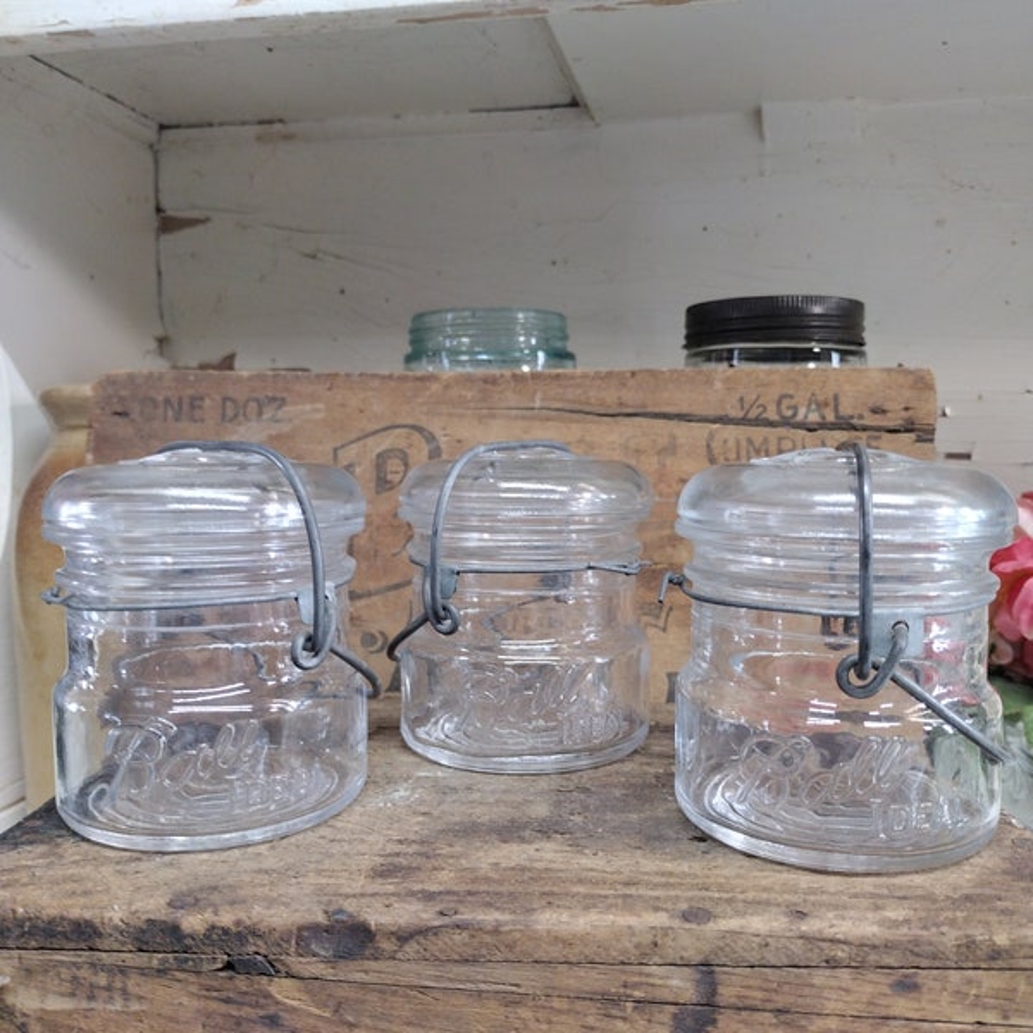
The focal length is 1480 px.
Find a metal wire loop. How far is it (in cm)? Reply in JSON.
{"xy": [897, 630], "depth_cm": 35.0}
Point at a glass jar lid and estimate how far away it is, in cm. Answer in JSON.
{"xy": [820, 534], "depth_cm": 36.8}
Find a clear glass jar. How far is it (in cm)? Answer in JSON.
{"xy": [799, 643], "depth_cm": 38.9}
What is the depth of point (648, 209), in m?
0.570
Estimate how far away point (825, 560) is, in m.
0.369
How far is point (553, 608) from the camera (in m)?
0.446
